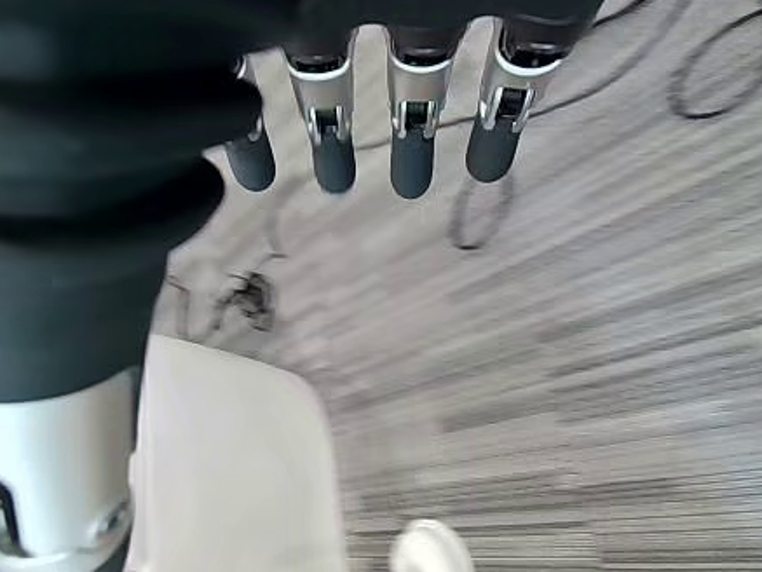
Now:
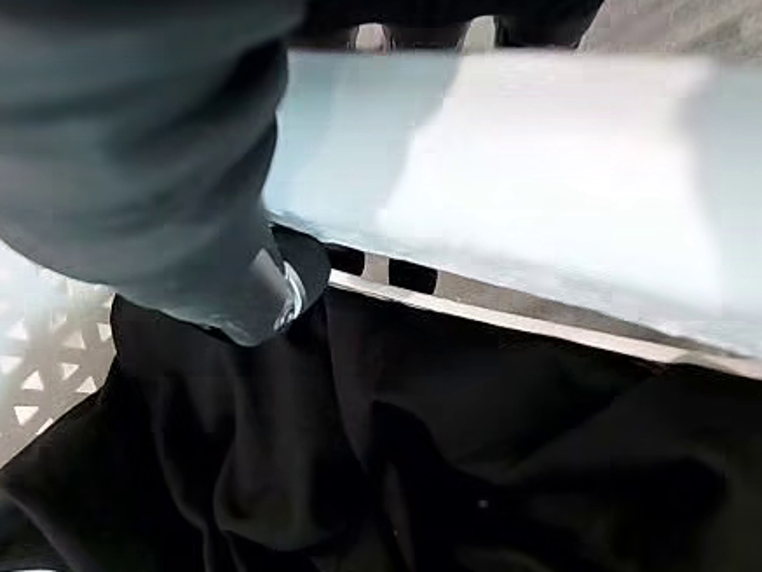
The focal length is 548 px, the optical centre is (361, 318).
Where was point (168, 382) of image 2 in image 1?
out of view
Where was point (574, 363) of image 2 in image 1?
out of view
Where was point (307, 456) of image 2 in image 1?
out of view
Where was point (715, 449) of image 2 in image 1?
out of view
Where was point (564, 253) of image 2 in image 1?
out of view
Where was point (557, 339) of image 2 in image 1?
out of view
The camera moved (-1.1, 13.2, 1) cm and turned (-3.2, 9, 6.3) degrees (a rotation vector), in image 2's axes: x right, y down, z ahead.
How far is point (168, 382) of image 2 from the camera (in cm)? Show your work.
Same point in image 1: out of view, so can't triangulate
Depth by eye ≈ 16.8 cm
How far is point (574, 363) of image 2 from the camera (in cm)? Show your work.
Same point in image 1: out of view, so can't triangulate
Depth by eye ≈ 12.3 cm
